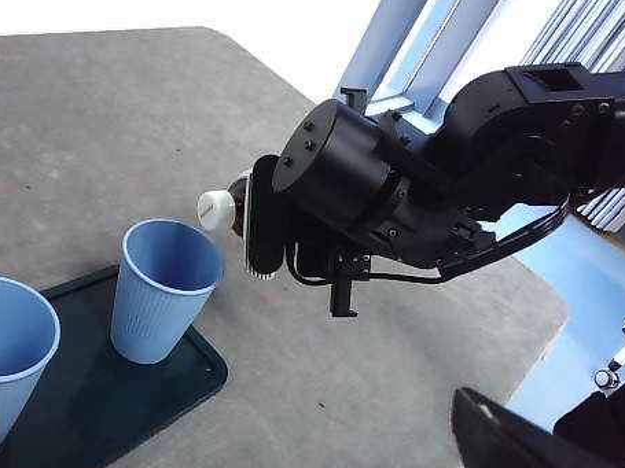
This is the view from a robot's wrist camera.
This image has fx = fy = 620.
Question: For the next grasp on the blue cup at (171, 272), shift left or shift right?
Answer: left

Question: How much reach is still needed along the approach axis to get level with the blue cup at (171, 272)? Answer in centimeters. Number only.
Answer: 39.6

Question: How much more must the gripper move forward for its fingers to be level with the tray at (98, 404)? Answer in centimeters. Number only.
Answer: 31.8

Question: Does aligning the hand with the tray involve moving right? Yes or no?
Answer: No.

